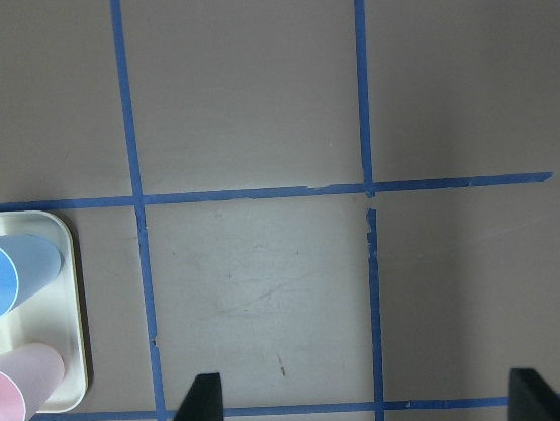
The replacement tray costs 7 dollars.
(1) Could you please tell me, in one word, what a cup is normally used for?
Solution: Drinking
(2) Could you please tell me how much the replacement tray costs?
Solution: The replacement tray costs 7 dollars.
(3) Ignoring left-right and up-down, how far ahead of the fingers along the approach axis is the blue cup at pixel (25, 272)? Use cm.
Solution: 26.5 cm.
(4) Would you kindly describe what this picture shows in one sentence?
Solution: The picture shows a greyish surface marked with a grid of blue tape lines, with a white tray holding a blue cup and a pink cup at the left and dark gripper fingers at the bottom edge.
